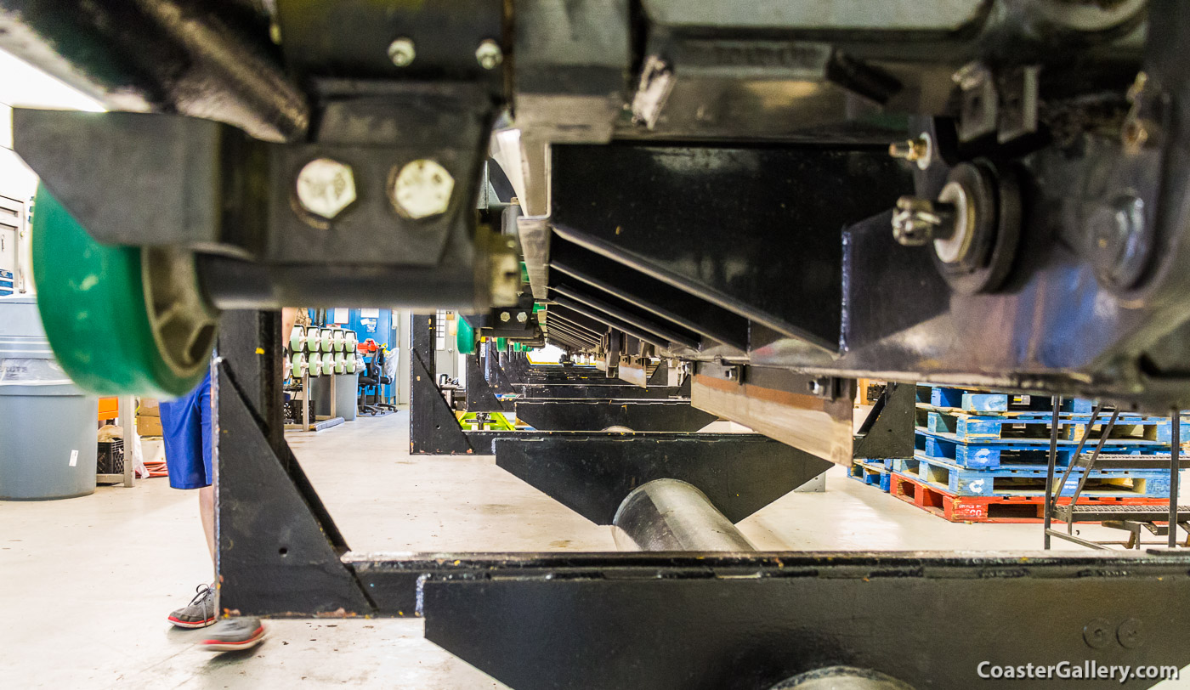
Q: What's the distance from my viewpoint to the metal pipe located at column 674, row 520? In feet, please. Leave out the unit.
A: 6
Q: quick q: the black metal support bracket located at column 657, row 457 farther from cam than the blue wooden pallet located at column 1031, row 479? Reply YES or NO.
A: NO
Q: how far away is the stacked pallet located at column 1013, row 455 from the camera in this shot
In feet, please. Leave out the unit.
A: 12
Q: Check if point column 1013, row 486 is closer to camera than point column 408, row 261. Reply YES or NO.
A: NO
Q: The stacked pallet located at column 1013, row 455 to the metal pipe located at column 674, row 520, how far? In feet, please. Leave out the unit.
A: 9
